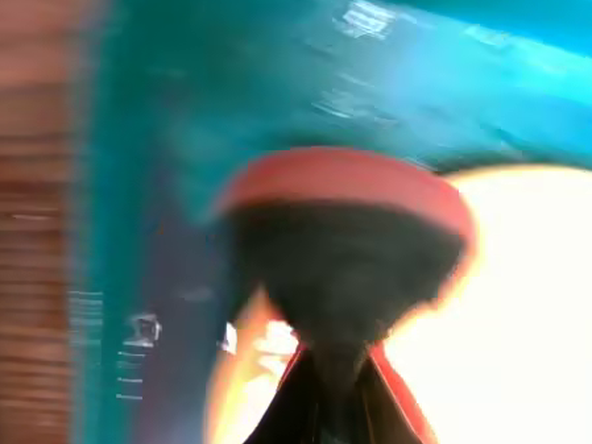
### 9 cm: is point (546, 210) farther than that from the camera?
yes

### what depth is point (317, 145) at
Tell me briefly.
Approximately 12.7 cm.

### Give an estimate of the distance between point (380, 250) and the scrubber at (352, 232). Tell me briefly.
Estimated: 1.1 cm.

